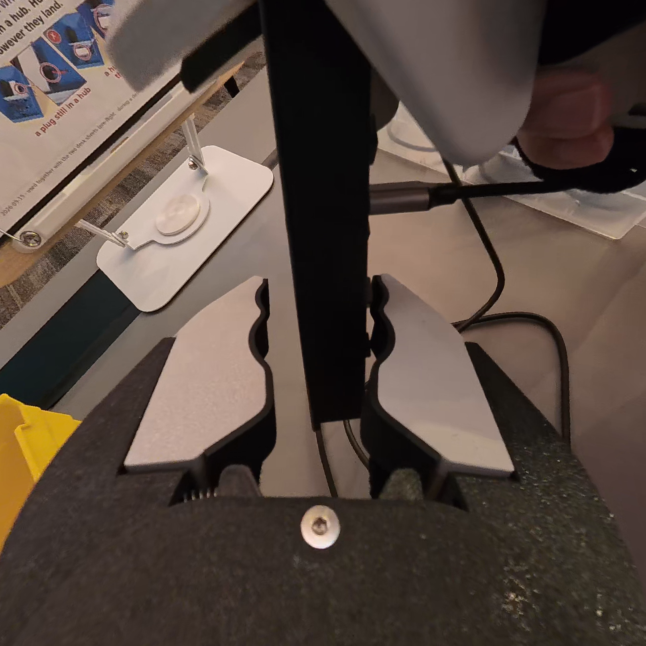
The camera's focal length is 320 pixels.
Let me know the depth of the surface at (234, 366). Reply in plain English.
In camera coordinates, the surface at (234, 366) has a depth of 0.084 m.
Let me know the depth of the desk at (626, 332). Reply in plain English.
In camera coordinates, the desk at (626, 332) has a depth of 0.222 m.
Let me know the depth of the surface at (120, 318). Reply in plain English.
In camera coordinates, the surface at (120, 318) has a depth of 0.372 m.
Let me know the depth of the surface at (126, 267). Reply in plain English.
In camera coordinates, the surface at (126, 267) has a depth of 0.396 m.
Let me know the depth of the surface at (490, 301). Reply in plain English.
In camera coordinates, the surface at (490, 301) has a depth of 0.253 m.
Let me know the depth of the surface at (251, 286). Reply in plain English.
In camera coordinates, the surface at (251, 286) has a depth of 0.115 m.
